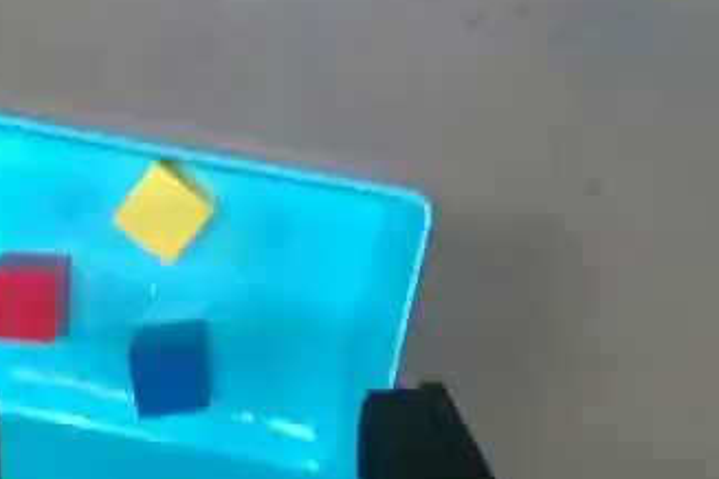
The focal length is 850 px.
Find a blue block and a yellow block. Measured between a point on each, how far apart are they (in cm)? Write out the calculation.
Blue block: at (170, 354), depth ≈ 56.1 cm
Yellow block: at (166, 212), depth ≈ 54.4 cm
Offset across the image ≈ 9.6 cm
Depth offset = 56.1 − 54.4 = 1.7 cm
Distance = √(offset across the image² + depth offset²) = √(9.6² + 1.7²) = 9.7 cm
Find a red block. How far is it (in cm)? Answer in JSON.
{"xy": [27, 284], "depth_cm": 55.8}
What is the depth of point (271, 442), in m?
0.621
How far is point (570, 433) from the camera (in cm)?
61.5
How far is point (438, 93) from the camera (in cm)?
58.9
